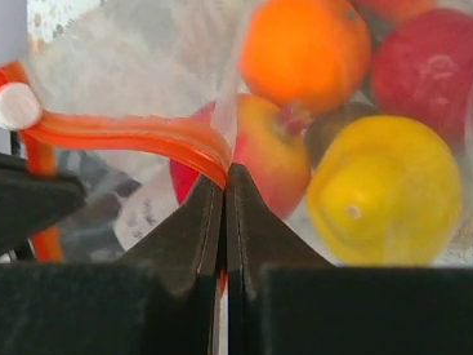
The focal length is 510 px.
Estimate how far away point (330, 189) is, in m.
0.229
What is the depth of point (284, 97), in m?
0.269
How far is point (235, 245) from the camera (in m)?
0.087
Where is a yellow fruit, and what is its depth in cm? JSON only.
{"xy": [383, 199], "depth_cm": 22.3}
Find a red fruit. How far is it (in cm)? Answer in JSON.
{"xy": [446, 71], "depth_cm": 24.8}
